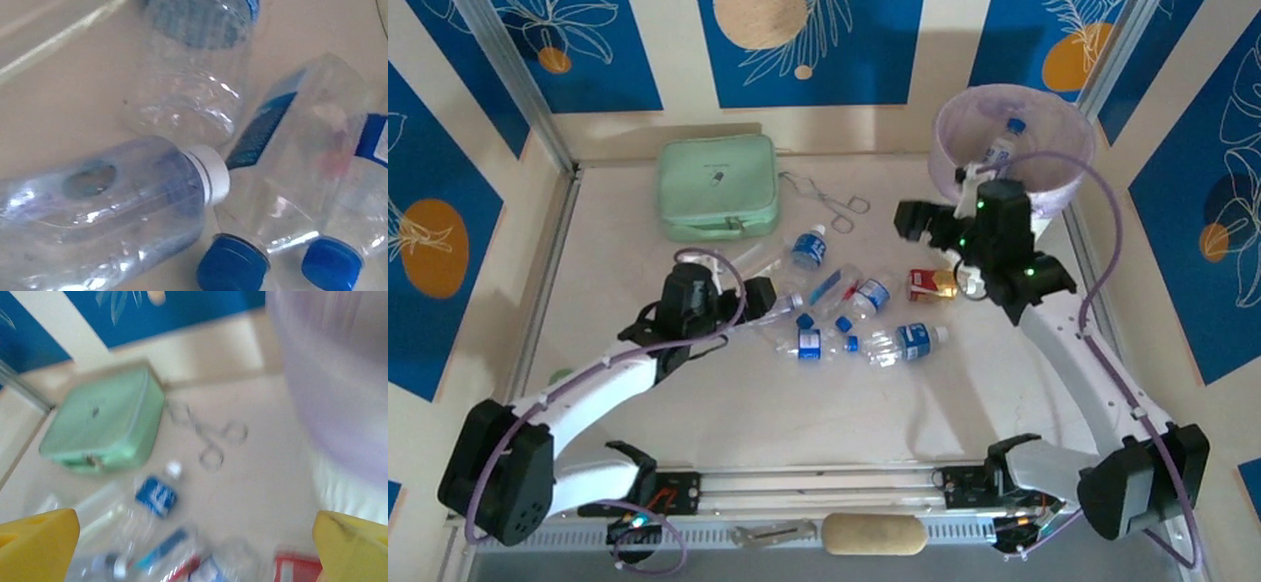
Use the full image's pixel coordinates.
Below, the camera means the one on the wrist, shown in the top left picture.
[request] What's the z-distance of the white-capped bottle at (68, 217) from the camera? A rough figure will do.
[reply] 16 centimeters.
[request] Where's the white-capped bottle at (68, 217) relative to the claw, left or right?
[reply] Left.
